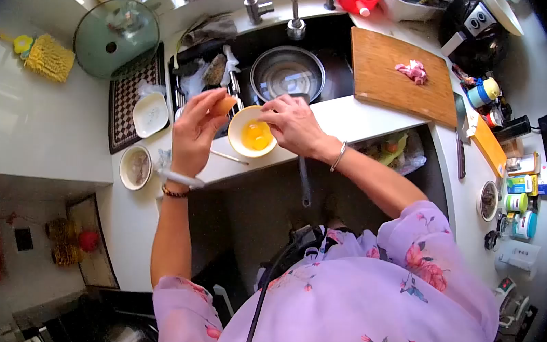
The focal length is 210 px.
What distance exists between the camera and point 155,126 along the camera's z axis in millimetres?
619

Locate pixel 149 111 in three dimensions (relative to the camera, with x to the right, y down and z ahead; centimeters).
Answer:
(-42.3, -20.9, 61.2)

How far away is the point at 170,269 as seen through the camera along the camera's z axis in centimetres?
29.3

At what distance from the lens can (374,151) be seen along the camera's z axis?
0.648 meters

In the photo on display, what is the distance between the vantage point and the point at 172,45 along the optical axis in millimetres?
649

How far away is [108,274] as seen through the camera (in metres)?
0.578

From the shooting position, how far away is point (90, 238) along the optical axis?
1.958 ft

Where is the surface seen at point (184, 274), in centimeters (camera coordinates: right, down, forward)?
(-15.3, 18.1, 31.0)

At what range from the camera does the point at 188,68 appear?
0.668 metres

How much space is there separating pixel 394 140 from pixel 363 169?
0.428 meters

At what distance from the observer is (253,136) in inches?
21.98

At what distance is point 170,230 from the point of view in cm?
29.9

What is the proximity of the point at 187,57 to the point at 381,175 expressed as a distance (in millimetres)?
749

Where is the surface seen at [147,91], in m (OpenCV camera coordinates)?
(-0.422, -0.275, 0.585)

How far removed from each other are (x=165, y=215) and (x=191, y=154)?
111 mm

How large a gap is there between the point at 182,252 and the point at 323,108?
490 mm
